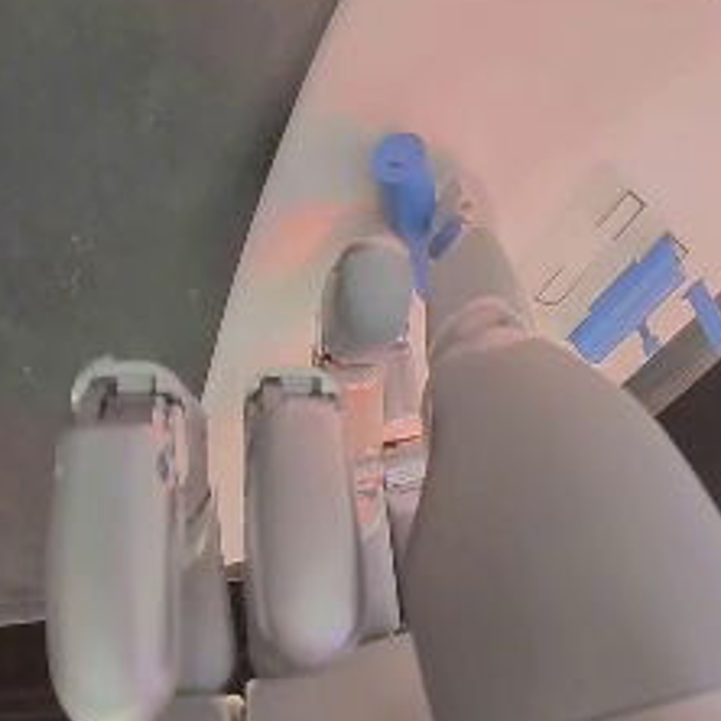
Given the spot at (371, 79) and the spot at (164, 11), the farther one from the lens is the spot at (371, 79).
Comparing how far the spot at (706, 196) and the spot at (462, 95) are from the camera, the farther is the spot at (706, 196).
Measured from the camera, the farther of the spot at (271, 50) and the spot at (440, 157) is the spot at (440, 157).
